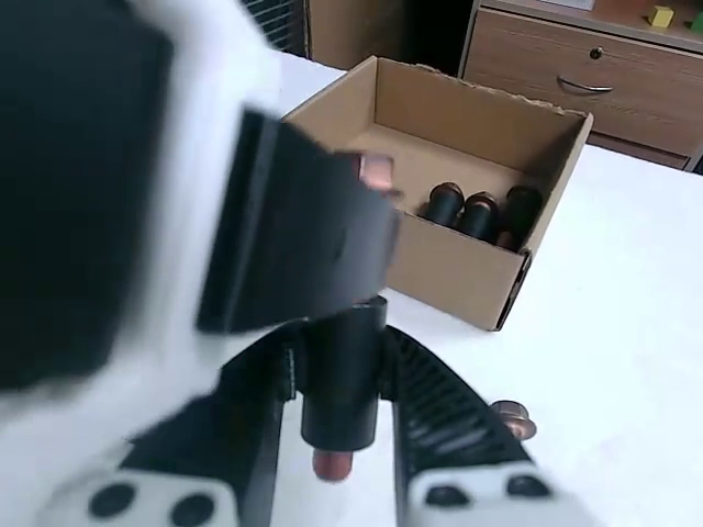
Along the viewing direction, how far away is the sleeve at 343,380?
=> The depth is 11.4cm.
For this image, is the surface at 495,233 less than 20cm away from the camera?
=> No.
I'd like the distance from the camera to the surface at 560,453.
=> It's about 20.1cm away.
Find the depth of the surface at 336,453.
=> About 12.6cm.
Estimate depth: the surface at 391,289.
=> Its depth is about 26.2cm.
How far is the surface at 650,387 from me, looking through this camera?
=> It's 22.9cm away.
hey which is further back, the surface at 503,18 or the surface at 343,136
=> Probably the surface at 503,18.
